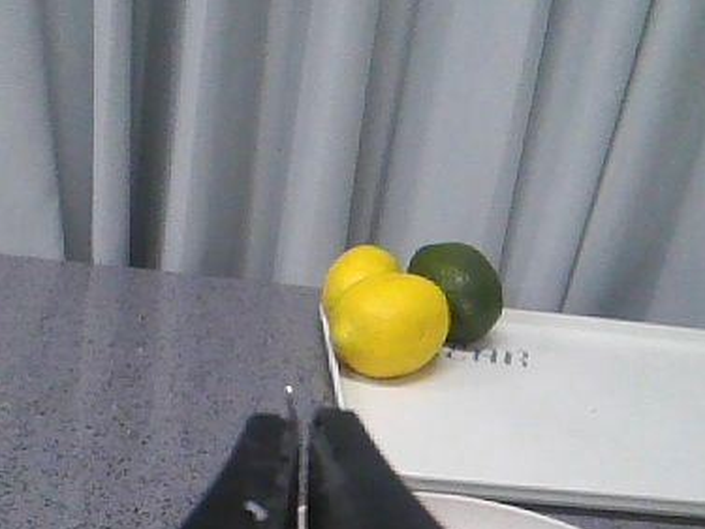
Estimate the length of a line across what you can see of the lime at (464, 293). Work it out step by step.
Actual size: about 7.2 cm
Edges: (436, 243), (488, 333)
Size in the image = sqrt((488 - 436)^2 + (333 - 243)^2) = 104 px
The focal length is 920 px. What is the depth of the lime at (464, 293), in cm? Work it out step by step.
Distance = focal length * actual size / size in the image = 920 * 7.2 / 104 = 63.7 cm
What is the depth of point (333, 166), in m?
0.723
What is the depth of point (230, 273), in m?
0.789
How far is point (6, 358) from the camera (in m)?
0.543
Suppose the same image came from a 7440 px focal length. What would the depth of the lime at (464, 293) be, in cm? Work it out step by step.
Distance = focal length * actual size / size in the image = 7440 * 7.2 / 104 = 515.1 cm
